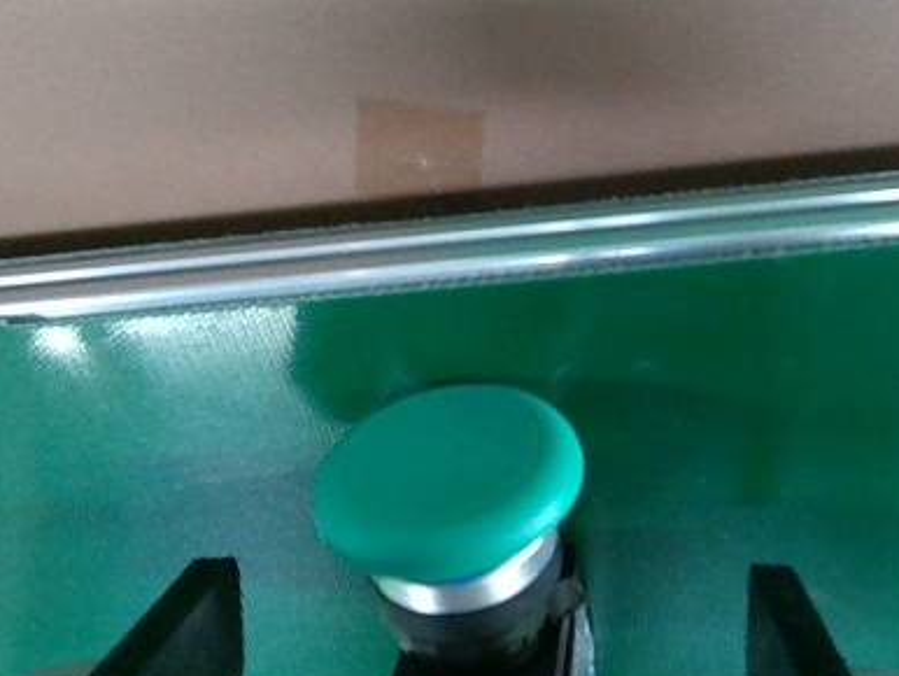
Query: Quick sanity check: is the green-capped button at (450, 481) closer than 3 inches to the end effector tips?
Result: yes
